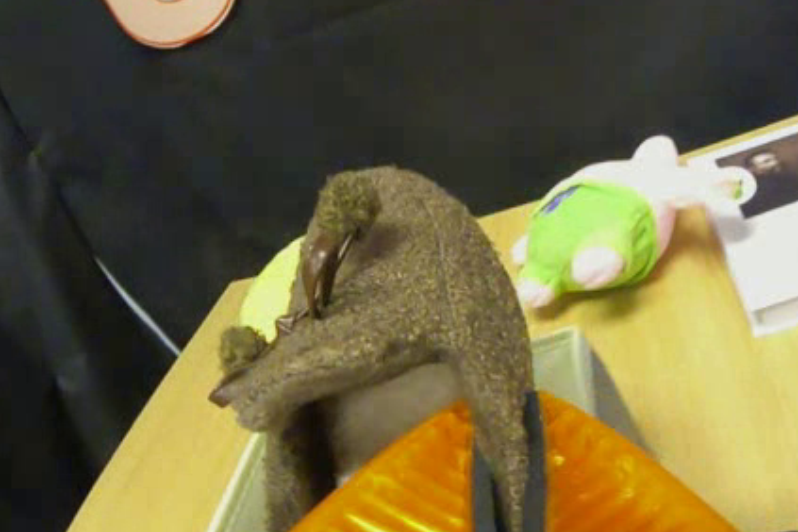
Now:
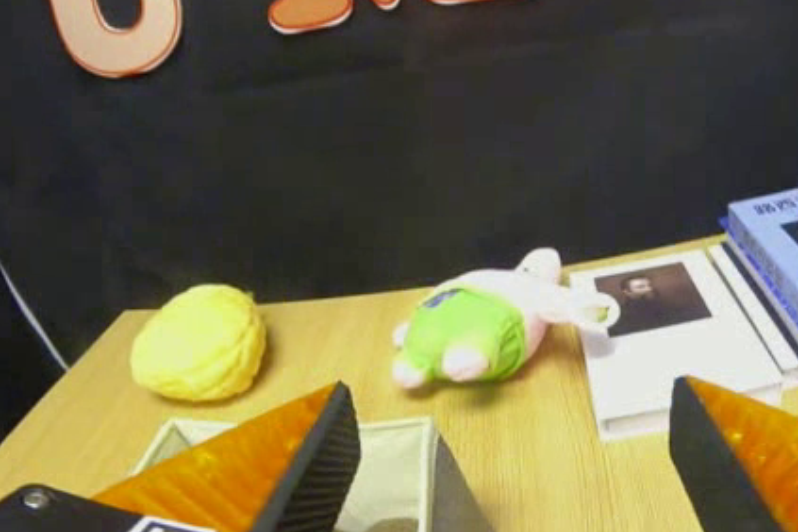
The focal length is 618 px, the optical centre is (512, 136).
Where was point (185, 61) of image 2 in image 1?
[249, 13]
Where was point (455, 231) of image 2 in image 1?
[559, 136]
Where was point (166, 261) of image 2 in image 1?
[264, 223]
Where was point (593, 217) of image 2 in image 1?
[696, 105]
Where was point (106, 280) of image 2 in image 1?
[206, 255]
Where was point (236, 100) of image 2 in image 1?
[309, 42]
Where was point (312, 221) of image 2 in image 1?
[411, 153]
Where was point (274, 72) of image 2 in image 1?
[342, 6]
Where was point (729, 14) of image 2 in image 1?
out of view
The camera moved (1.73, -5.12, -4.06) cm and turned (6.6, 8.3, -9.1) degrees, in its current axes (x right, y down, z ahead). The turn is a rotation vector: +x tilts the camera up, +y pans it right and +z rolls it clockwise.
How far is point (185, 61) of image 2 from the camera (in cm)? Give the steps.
Match in image 1: (249, 13)
Lens distortion: too large to triangulate
Depth by eye ≈ 78.6 cm
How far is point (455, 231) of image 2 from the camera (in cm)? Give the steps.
Match in image 1: (559, 136)
Lens distortion: too large to triangulate
Depth by eye ≈ 86.7 cm
